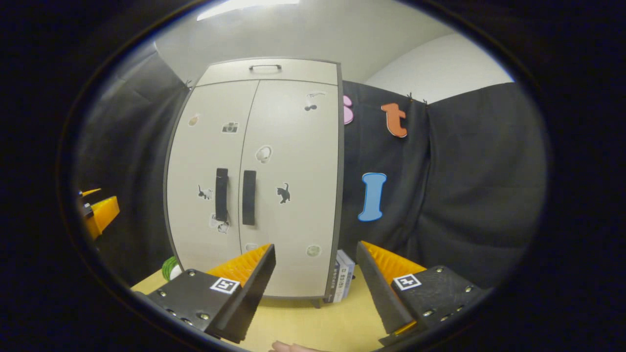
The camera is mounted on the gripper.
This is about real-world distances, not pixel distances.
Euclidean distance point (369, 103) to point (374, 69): 1469 mm
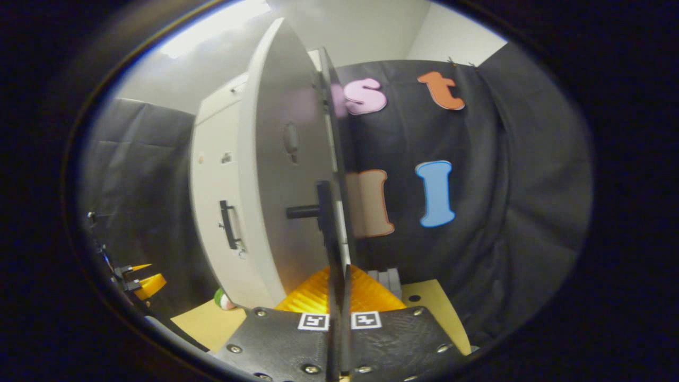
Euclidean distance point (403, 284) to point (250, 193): 920 mm
